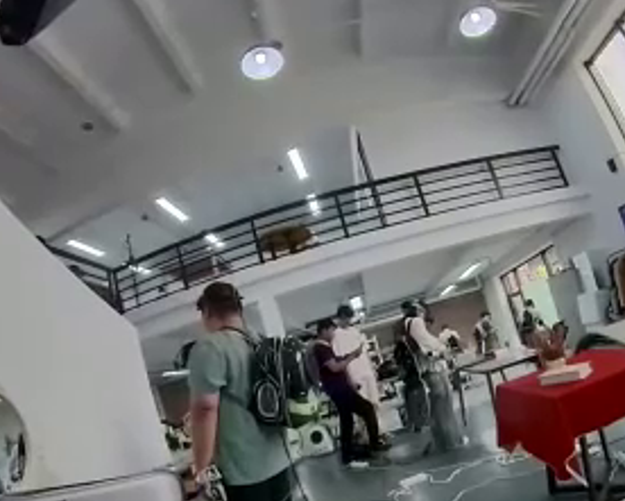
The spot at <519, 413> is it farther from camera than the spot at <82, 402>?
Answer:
no
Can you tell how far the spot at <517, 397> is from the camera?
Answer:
4.4 feet
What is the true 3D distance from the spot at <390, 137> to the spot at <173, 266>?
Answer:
13.7 feet
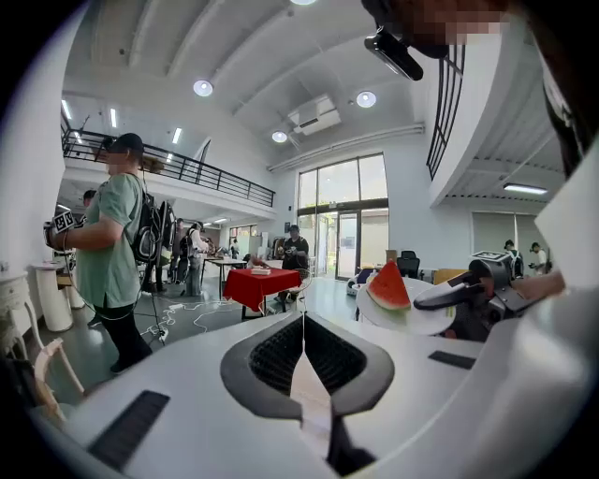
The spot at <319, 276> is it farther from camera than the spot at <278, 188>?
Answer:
no
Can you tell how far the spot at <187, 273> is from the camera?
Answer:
7.3 feet
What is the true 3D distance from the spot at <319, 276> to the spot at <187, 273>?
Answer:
13.3 feet
